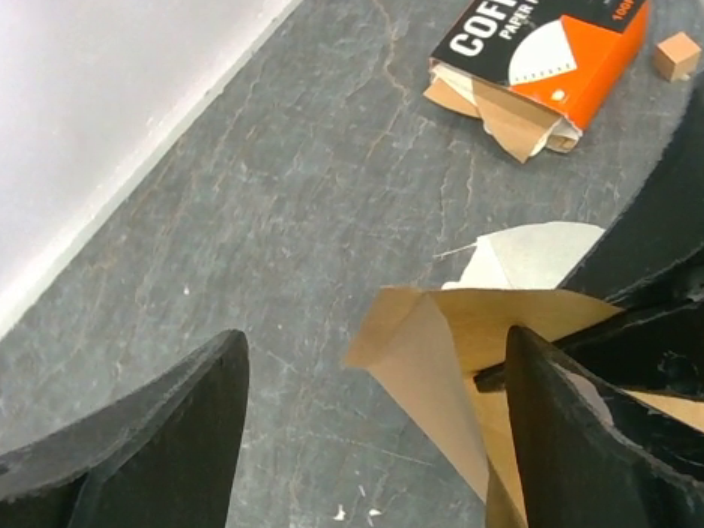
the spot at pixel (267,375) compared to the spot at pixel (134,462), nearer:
the spot at pixel (134,462)
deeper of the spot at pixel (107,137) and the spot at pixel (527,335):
the spot at pixel (107,137)
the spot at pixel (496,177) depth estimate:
54.3 cm
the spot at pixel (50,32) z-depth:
52.9 cm
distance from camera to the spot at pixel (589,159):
52.8 cm
